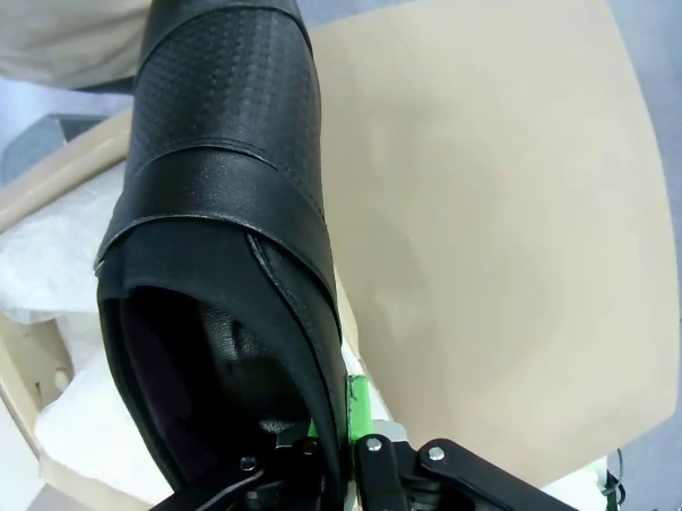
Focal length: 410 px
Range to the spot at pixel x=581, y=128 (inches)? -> The range from the camera to the spot at pixel x=581, y=128 is 14.6 in.
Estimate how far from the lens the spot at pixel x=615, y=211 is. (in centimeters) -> From the viewpoint of this photo, the spot at pixel x=615, y=211 is 38.5 cm away.
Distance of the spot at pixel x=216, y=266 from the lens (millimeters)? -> The camera is separated from the spot at pixel x=216, y=266 by 85 mm.
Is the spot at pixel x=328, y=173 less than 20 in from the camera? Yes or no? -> Yes
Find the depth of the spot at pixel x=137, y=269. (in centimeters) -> From where the picture was taken, the spot at pixel x=137, y=269 is about 8.5 cm away.
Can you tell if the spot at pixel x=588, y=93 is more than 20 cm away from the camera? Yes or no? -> Yes
